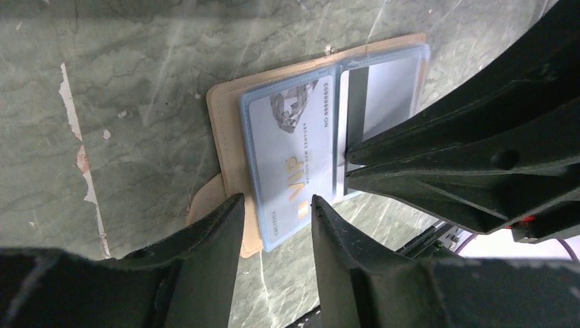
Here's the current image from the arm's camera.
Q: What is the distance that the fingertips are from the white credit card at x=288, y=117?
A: The fingertips are 1.6 inches from the white credit card at x=288, y=117.
